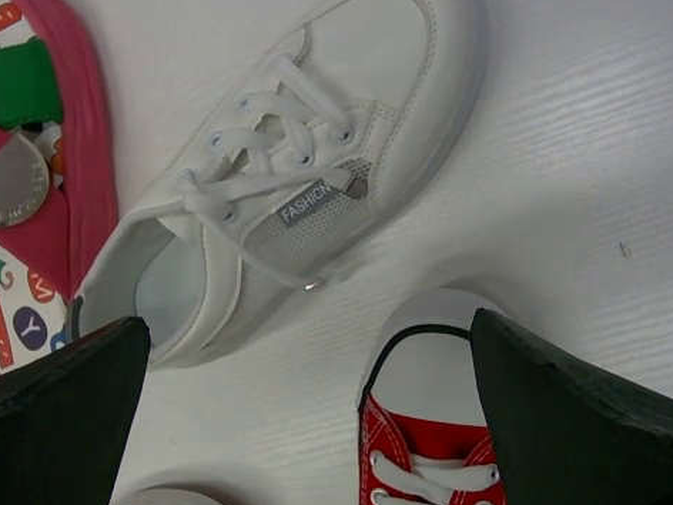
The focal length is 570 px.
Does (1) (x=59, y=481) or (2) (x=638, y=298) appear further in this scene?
(2) (x=638, y=298)

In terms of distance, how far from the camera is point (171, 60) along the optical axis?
30.9 centimetres

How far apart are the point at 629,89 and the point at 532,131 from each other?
0.04m

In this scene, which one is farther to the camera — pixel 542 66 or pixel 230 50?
pixel 230 50

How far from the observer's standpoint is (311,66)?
22.9 centimetres

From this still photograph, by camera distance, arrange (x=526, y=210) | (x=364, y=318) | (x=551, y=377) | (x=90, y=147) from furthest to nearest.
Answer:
(x=90, y=147), (x=364, y=318), (x=526, y=210), (x=551, y=377)

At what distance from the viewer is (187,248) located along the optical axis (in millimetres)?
285

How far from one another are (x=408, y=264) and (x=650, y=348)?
113 millimetres

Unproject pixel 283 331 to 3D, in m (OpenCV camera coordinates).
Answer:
(-0.029, 0.043, 0.307)

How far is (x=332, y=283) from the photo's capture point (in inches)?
11.56

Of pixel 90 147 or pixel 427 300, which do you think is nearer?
pixel 427 300

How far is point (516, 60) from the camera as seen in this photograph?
25.1cm

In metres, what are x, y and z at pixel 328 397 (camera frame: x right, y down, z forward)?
(-0.004, 0.078, 0.303)

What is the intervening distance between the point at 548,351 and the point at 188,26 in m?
0.27

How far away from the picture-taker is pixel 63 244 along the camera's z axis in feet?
1.00

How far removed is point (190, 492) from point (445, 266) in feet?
0.65

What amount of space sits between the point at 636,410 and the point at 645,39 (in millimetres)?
208

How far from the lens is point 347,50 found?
0.23m

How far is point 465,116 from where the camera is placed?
0.25 metres

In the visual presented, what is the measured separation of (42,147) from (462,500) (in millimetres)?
276

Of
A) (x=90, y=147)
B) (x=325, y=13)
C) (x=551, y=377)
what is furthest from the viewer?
(x=90, y=147)

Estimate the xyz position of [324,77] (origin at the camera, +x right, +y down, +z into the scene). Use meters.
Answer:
(-0.005, -0.071, 0.229)

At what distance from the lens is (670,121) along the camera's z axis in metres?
0.23
